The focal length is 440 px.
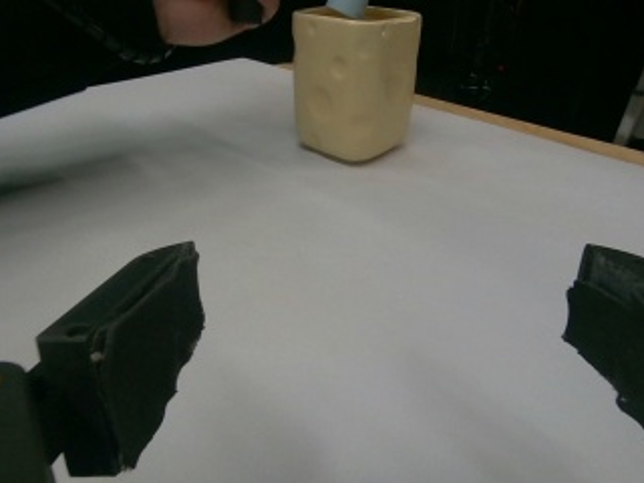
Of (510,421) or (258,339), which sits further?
(258,339)

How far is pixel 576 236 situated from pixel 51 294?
315mm

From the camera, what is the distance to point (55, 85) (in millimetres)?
302

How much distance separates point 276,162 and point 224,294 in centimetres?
16.9

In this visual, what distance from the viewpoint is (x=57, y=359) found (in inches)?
2.47

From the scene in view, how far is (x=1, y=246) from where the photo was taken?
0.275 m

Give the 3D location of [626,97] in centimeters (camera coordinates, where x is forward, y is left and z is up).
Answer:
(146.4, -105.8, 50.0)

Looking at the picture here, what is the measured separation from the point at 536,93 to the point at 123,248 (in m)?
1.790

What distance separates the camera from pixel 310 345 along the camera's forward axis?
0.205 metres

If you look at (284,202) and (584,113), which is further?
(584,113)

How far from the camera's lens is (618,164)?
14.72 inches

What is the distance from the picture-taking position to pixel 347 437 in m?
0.167

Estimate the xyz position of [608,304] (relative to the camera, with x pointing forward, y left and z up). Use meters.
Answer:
(0.079, -0.053, -0.012)

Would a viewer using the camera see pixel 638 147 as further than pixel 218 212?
Yes

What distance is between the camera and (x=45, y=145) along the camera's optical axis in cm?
40.5

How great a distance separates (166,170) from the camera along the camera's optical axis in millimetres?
362

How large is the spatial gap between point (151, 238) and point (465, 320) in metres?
0.195

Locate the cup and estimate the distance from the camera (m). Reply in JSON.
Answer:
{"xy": [357, 83], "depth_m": 0.326}
